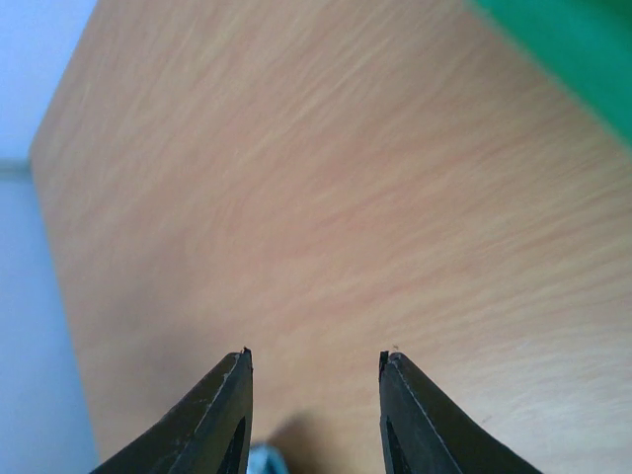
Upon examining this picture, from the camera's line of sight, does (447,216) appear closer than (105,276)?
Yes

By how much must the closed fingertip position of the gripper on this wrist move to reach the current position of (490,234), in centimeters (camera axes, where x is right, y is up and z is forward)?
(9.6, 3.4, 11.6)

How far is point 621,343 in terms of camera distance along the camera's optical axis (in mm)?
178

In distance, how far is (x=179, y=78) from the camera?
1.284ft

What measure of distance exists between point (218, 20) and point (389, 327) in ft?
0.972

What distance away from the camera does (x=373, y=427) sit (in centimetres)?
27.9

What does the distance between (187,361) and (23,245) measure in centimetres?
51.9

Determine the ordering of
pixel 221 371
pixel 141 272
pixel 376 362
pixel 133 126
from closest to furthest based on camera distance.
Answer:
pixel 221 371, pixel 376 362, pixel 133 126, pixel 141 272

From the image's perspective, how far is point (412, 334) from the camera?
9.84 inches

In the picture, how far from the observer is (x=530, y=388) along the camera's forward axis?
0.677 ft

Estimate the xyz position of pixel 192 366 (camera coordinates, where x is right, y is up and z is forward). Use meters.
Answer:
(-0.138, -0.151, 0.440)

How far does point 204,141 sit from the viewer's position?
14.74 inches

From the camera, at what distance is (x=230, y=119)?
0.345m

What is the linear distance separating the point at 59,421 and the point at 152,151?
0.573 metres

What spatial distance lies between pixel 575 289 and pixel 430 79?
136 millimetres

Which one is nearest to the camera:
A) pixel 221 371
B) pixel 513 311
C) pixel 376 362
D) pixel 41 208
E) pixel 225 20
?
pixel 221 371

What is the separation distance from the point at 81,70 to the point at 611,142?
2.075 ft

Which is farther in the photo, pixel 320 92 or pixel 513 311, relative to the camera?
pixel 320 92

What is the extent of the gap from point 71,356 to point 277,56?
0.721 meters

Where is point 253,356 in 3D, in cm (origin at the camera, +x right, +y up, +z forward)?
(-5.6, -11.5, 36.3)

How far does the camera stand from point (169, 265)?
0.447m

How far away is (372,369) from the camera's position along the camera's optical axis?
0.900 feet

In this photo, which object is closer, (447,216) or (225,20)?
(447,216)

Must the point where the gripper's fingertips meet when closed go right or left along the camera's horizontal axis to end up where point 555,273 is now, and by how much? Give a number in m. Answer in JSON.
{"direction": "right", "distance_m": 0.121}

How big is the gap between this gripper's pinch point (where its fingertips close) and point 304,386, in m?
0.245

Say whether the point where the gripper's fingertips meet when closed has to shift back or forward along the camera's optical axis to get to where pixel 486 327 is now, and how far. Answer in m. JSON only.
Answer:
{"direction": "forward", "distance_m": 0.123}

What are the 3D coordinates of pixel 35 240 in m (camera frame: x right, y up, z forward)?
(-0.545, -0.012, 0.753)
